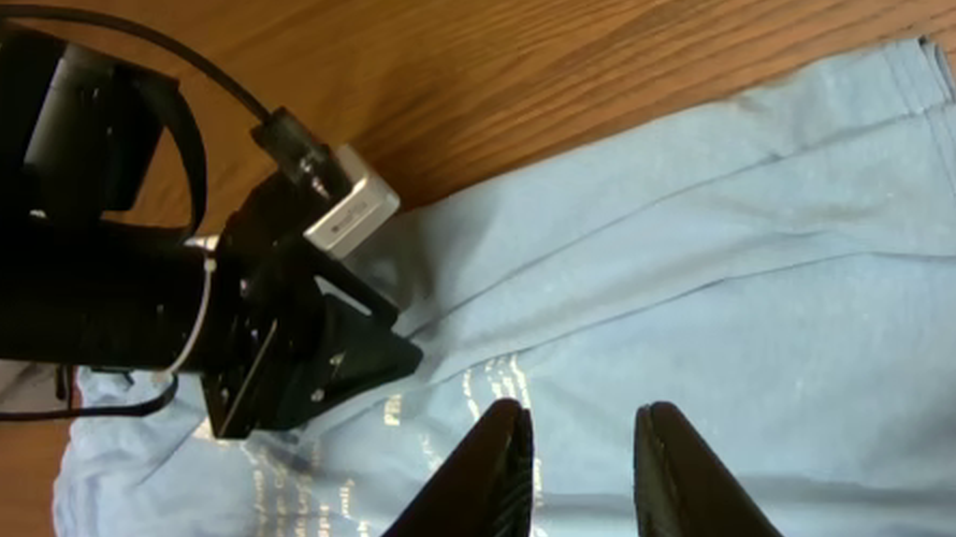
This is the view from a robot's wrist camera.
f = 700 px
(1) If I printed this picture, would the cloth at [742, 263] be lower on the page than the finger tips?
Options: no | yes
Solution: no
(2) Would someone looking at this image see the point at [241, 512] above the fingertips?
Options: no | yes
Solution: no
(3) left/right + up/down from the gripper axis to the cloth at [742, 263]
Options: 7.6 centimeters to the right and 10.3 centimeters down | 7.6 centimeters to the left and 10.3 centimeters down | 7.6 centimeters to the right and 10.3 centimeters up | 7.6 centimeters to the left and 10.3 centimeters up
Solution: 7.6 centimeters to the right and 10.3 centimeters down
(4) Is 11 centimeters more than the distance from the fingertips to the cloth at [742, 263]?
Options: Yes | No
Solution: No
